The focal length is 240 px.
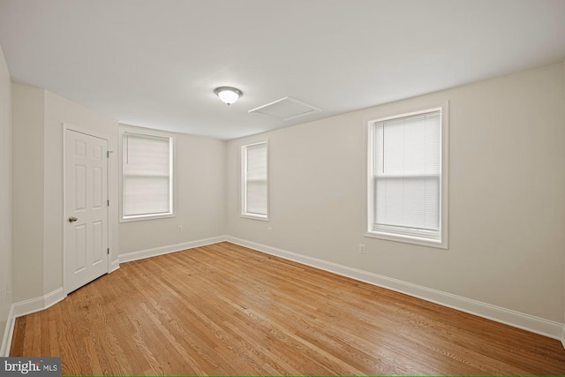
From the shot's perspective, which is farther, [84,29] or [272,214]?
[272,214]

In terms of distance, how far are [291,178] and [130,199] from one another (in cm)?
305

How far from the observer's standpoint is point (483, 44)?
188 cm

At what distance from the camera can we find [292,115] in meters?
3.76

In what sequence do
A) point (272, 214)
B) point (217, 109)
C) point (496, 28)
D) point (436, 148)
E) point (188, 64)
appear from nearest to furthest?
1. point (496, 28)
2. point (188, 64)
3. point (436, 148)
4. point (217, 109)
5. point (272, 214)

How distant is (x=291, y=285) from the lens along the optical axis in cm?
331

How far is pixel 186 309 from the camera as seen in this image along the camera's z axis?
8.71 feet

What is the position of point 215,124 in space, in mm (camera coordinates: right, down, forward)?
(-1200, -1160, 4316)

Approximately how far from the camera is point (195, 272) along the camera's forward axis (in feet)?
12.4

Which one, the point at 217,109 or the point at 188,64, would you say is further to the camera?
the point at 217,109

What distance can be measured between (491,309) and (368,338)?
140 cm

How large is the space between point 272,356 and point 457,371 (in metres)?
1.38

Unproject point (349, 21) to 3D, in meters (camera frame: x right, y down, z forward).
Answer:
(0.45, -1.13, 1.62)

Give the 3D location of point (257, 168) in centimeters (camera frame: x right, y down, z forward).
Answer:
(-55, -45, 529)

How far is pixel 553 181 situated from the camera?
2.18 m

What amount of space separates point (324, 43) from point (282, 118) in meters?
2.14

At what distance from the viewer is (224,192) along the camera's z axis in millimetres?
5926

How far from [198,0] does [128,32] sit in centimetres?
67

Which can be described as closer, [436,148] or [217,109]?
[436,148]

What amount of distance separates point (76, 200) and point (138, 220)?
4.64ft

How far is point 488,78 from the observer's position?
2.47m

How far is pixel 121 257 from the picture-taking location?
426 centimetres

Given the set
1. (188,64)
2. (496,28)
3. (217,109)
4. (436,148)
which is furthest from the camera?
(217,109)
